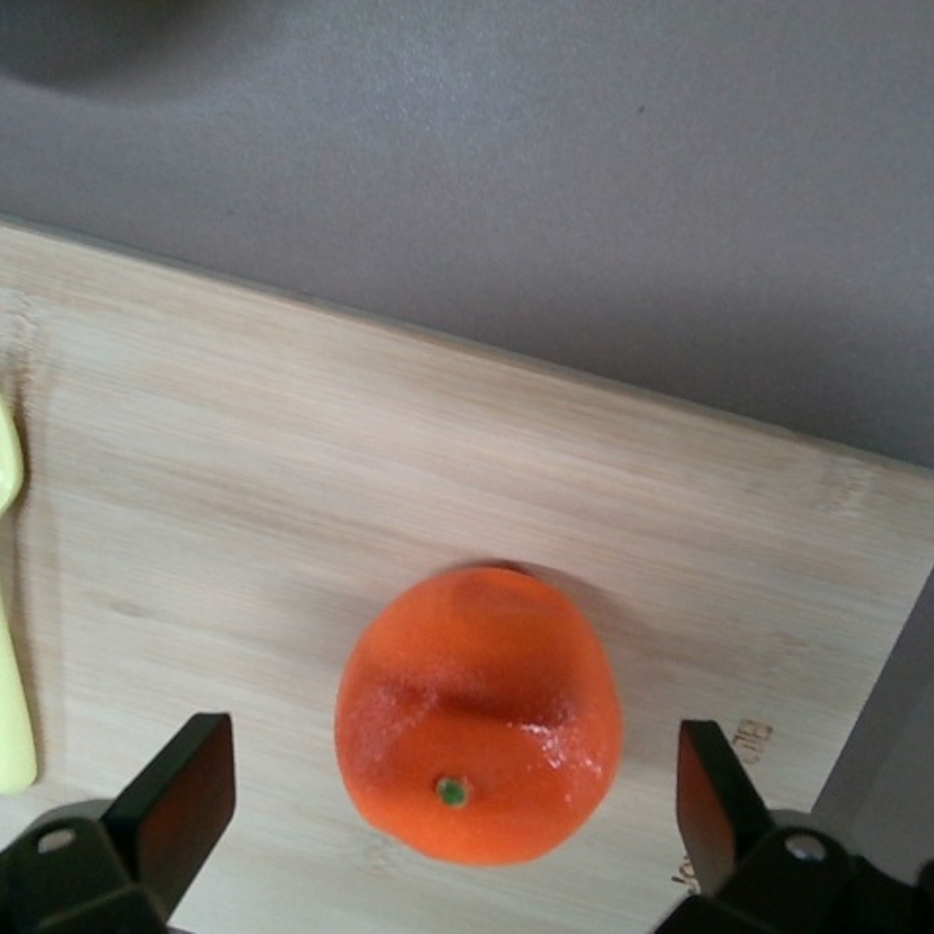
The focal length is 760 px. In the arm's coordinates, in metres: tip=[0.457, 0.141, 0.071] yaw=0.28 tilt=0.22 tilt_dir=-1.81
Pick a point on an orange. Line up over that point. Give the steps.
Orange: at (479, 715)
Where the gripper would land: (465, 729)
Error right in the image ≈ 0.003 m
Error up in the image ≈ 0.003 m
Image right, in the arm's axes = (cos(yaw), sin(yaw)) = (cos(0.28), sin(0.28)) = (0.961, 0.276)
Image up, in the arm's axes = (-sin(yaw), cos(yaw)) = (-0.276, 0.961)
Move = error right · image right + error up · image up = 0.003 · (0.961, 0.276) + 0.003 · (-0.276, 0.961) = (0.002, 0.004) m
New position = tip + move = (0.457, 0.141) + (0.002, 0.004) = (0.459, 0.145) m
Length of the move = √(0.002² + 0.004²) = 0.004 m
Lined up before moving (within 0.02 m)? 0.004 < 0.02, so yes
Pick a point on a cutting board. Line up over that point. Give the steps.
Cutting board: at (362, 545)
Where the gripper would land: (465, 729)
Error right in the image ≈ -0.038 m
Error up in the image ≈ 0.024 m
Image right, in the arm's axes = (cos(yaw), sin(yaw)) = (cos(0.28), sin(0.28)) = (0.961, 0.276)
Image up, in the arm's axes = (-sin(yaw), cos(yaw)) = (-0.276, 0.961)
Move = error right · image right + error up · image up = -0.038 · (0.961, 0.276) + 0.024 · (-0.276, 0.961) = (-0.043, 0.013) m
New position = tip + move = (0.457, 0.141) + (-0.043, 0.013) = (0.414, 0.154) m
Length of the move = √((-0.043)² + 0.013²) = 0.045 m
Lined up before moving (within 0.02 m)? 0.045 ≥ 0.02, so no
